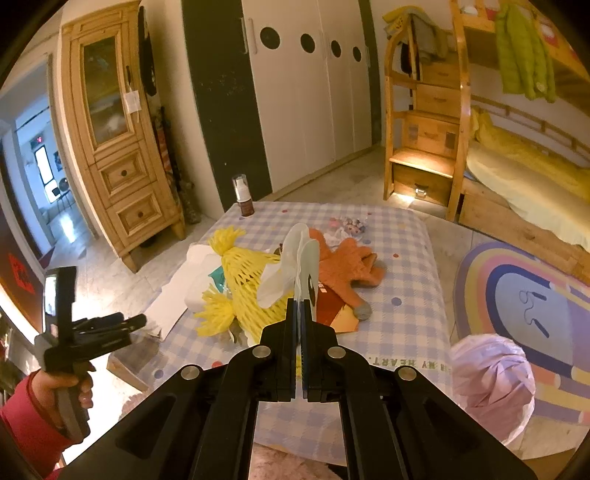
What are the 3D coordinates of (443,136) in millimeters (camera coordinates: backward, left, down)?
(-1137, -962, -762)

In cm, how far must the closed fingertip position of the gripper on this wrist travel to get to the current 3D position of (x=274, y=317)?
9.7

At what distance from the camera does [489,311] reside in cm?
63.1

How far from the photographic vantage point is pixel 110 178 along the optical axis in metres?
0.79

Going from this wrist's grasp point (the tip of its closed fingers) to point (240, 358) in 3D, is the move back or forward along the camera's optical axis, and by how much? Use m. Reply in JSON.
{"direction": "back", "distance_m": 0.058}

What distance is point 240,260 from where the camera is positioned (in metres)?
0.25

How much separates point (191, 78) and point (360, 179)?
1.39 m

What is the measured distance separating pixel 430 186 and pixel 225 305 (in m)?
1.43

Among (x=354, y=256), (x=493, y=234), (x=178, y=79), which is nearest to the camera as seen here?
(x=354, y=256)

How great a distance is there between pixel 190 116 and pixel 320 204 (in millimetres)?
947

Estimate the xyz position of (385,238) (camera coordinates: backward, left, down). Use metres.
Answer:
(-0.385, -0.156, -0.023)

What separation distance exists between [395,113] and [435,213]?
0.65 m

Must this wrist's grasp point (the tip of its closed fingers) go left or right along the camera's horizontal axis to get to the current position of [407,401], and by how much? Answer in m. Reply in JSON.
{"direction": "right", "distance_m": 0.032}

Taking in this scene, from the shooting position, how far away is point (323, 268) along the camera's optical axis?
29.6 cm

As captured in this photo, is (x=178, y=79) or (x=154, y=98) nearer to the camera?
(x=178, y=79)

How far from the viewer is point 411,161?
3.825 ft

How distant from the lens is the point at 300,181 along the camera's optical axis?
1.63m

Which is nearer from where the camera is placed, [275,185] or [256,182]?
[256,182]

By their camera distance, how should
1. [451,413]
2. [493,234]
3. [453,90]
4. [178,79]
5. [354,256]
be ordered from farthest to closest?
[453,90] > [493,234] > [178,79] > [354,256] > [451,413]

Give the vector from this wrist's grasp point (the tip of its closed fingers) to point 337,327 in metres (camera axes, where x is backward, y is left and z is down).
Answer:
(-0.114, -0.044, 0.049)

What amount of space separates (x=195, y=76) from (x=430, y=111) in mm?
1672

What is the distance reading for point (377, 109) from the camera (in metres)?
2.09

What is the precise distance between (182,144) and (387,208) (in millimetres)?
1240

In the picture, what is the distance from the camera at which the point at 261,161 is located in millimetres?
1296

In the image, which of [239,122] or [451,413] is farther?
[239,122]

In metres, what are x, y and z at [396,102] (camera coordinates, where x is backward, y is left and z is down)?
(-2.002, -1.119, -1.689)

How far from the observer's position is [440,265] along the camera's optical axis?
0.87 metres
